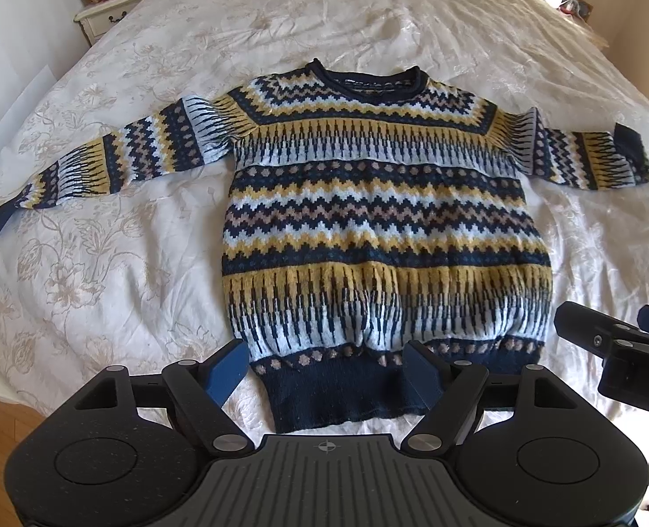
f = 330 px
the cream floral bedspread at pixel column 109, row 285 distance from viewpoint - 315 millimetres
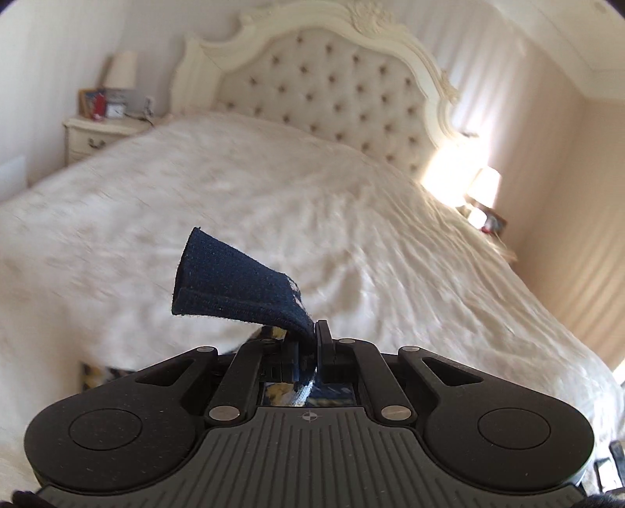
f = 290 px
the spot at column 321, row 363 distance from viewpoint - 97 millimetres
